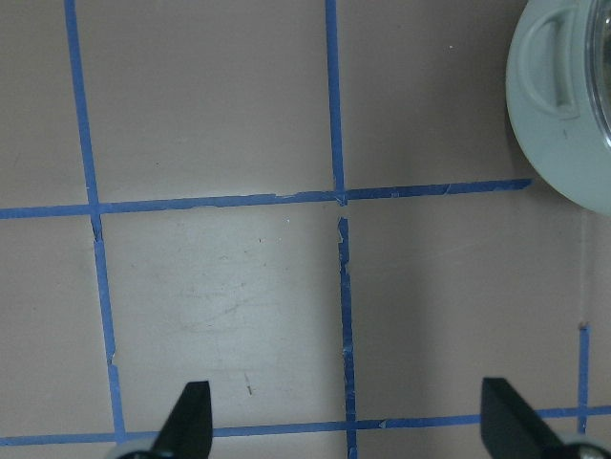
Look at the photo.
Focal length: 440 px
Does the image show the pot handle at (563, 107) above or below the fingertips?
Above.

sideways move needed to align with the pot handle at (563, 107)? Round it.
Right by 18 cm.

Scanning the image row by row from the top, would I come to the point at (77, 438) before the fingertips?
No.

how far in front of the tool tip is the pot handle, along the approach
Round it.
Around 18 cm.

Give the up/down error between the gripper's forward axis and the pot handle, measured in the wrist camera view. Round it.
Up by 13 cm.

